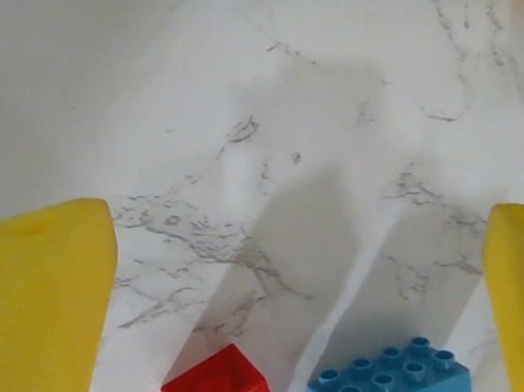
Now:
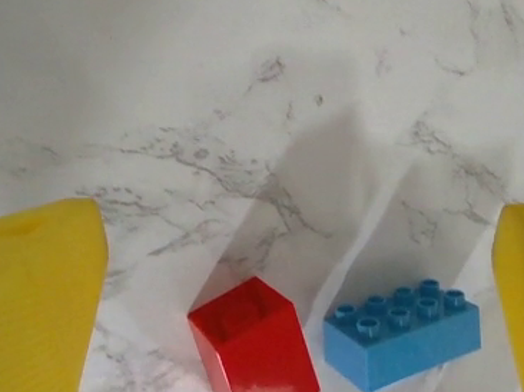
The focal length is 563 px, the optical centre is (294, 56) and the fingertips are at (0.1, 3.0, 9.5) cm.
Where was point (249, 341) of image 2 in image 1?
out of view
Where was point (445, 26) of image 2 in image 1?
[431, 72]
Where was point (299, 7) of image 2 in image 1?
[273, 64]
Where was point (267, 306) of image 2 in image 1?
[241, 379]
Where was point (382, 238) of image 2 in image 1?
[368, 296]
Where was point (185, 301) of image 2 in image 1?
[158, 373]
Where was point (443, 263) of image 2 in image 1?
[434, 319]
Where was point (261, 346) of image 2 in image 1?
out of view
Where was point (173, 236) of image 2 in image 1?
[145, 307]
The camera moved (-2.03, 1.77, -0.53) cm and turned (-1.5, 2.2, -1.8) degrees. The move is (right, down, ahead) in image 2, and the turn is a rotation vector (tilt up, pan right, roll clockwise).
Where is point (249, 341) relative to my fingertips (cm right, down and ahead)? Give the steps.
Match in image 1: out of view, so can't triangulate
Depth by eye ≈ 19.3 cm
Right of the camera = (x − centre x) × depth / focal length = (249 − 294) × 19.3 / 563 = -1.5 cm
Down from the camera = (y − centre y) × depth / focal length = (341 − 56) × 19.3 / 563 = 9.8 cm
Offset = (right, down, depth) − fingertips = (-1.5, 9.8, 19.3) − (0.1, 3.0, 9.5) = (-1.6, 6.8, 9.8) cm
Between the fingers? no
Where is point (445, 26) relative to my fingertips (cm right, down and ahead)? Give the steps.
Match in image 1: (431, 72)
Lens distortion: small
Without the rotation = (431, 72) rotated by (1.5, -2.2, 1.8) degrees = (408, 61)
Shift in x = 408 − 445 = -37 px
Pixels from centre = 408 − 294 = 114 px
Depth = (focal length × move right − pixels from centre × move ahead) / shift = (563 × (-2.03) − 114 × (-0.53)) / (-37) = (-1142.89 − (-60.42)) / (-37) = -1082.47 / (-37) = 29.3 cm
Right of the camera = (x − centre x) × depth / focal length = (445 − 294) × 29.3 / 563 = 7.9 cm
Down from the camera = (y − centre y) × depth / focal length = (26 − 56) × 29.3 / 563 = -1.6 cm
Offset = (right, down, depth) − fingertips = (7.9, -1.6, 29.3) − (0.1, 3.0, 9.5) = (7.8, -4.6, 19.8) cm
Between the fingers? no
